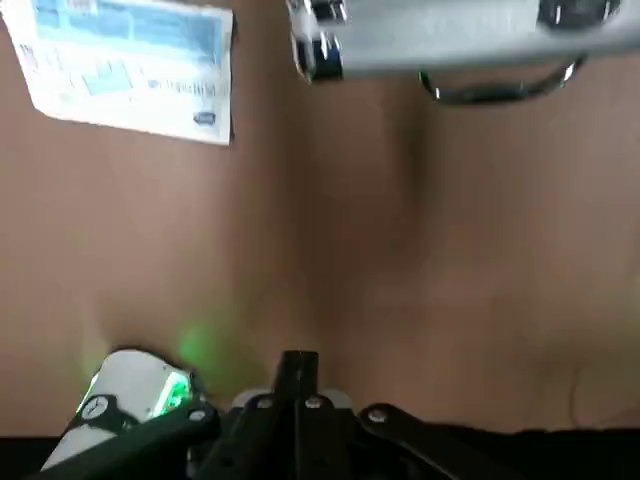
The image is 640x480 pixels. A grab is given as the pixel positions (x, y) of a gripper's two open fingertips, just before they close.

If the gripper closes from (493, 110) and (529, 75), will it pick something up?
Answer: No

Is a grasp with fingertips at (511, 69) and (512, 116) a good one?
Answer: Yes

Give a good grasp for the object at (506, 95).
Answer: [[488, 70], [544, 107]]

